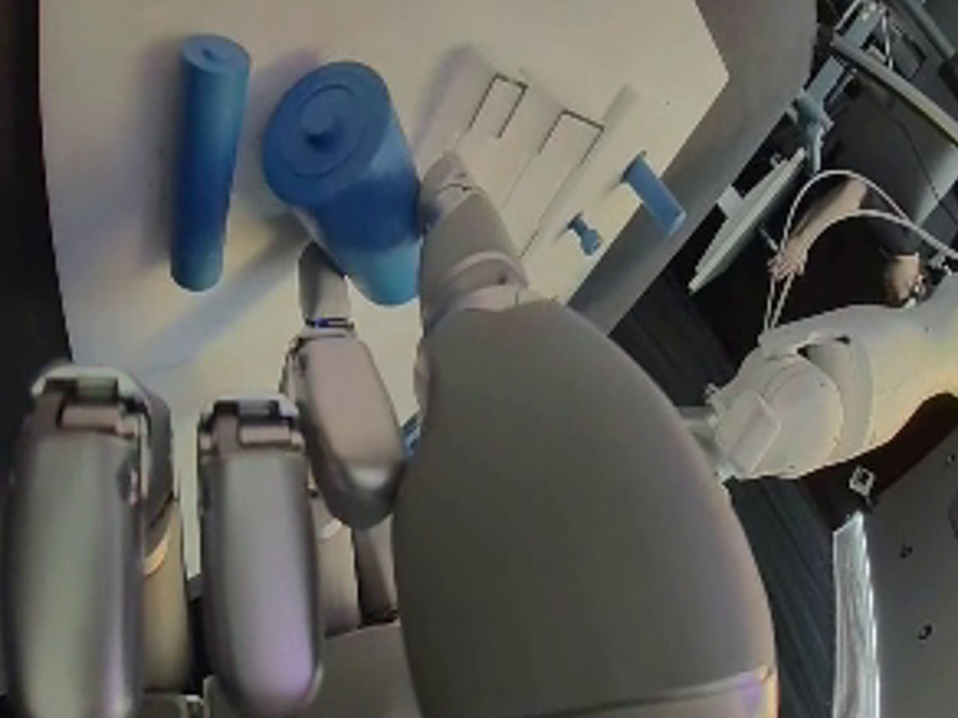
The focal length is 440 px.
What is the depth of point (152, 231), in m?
0.104
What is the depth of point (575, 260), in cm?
33.0
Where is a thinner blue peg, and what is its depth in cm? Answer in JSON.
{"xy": [205, 159], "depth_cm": 8.8}
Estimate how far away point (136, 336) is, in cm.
12.3
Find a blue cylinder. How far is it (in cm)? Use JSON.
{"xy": [346, 175], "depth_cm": 9.8}
